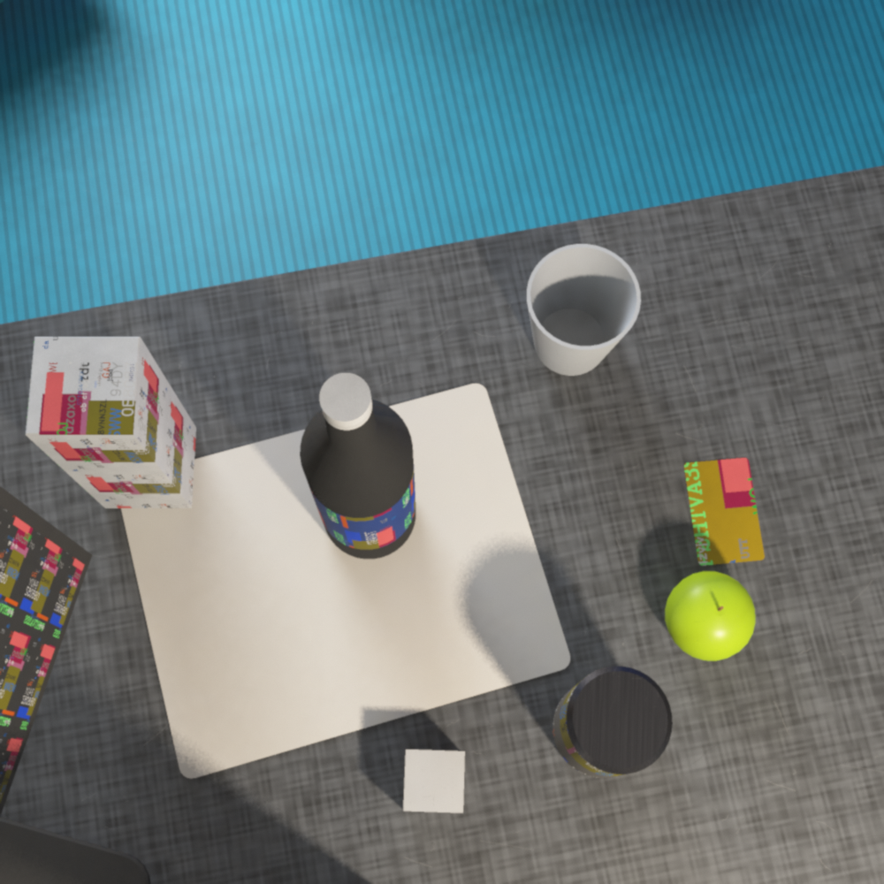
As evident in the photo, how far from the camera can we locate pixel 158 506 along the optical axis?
1014 mm

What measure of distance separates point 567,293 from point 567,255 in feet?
0.194

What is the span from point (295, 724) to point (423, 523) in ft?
0.614

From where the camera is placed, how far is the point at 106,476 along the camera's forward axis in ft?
3.033

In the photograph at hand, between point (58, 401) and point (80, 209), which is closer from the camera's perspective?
point (58, 401)

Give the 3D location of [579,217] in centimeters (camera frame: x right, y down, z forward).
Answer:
(19.4, -31.8, 177.5)

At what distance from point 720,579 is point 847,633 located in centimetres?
12.8

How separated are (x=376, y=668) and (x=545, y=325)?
320 millimetres

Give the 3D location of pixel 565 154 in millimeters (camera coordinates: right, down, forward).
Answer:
(177, -412, 1803)

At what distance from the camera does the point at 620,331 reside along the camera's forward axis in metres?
1.005

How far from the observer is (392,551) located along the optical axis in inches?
39.59

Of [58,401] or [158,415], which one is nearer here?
[58,401]

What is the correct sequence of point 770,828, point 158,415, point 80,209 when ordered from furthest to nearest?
point 80,209, point 770,828, point 158,415

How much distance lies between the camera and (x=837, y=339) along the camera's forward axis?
107.0 centimetres

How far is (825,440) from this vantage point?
1.044 m

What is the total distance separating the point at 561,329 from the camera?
1066 millimetres

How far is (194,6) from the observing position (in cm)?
186.6
